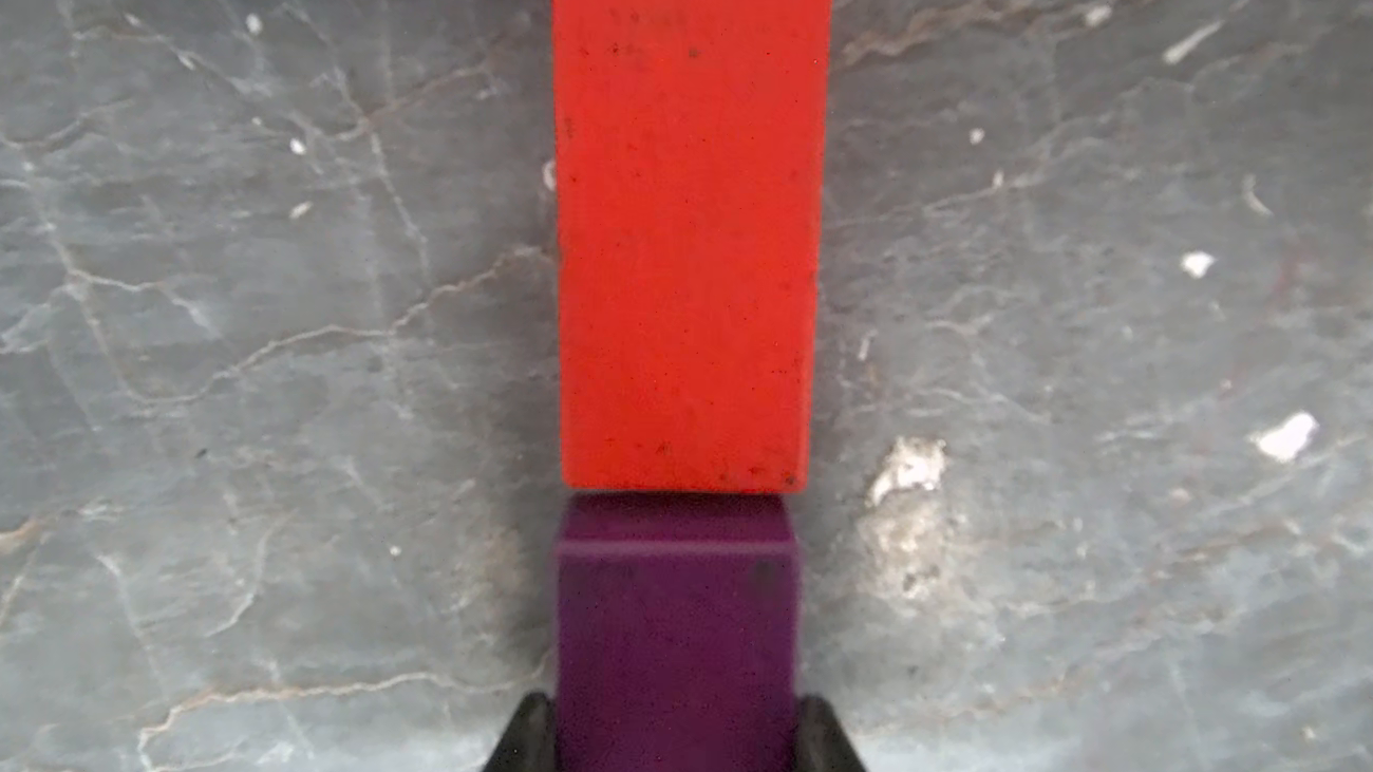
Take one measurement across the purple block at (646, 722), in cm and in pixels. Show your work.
True span ≈ 2.8 cm
Endpoints: (555, 722), (794, 724)
Apparent span = √((794 - 555)² + (724 - 722)²) = 239 px
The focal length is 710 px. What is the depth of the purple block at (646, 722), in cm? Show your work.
Distance from the camera = focal length · true span / apparent span = 710 · 2.8 / 239 = 8.3 cm
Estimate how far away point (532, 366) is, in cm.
9.8
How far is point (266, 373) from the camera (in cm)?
9.9
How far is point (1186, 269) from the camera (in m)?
0.09
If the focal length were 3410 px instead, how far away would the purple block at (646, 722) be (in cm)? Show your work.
Distance from the camera = focal length · true span / apparent span = 3410 · 2.8 / 239 = 39.9 cm
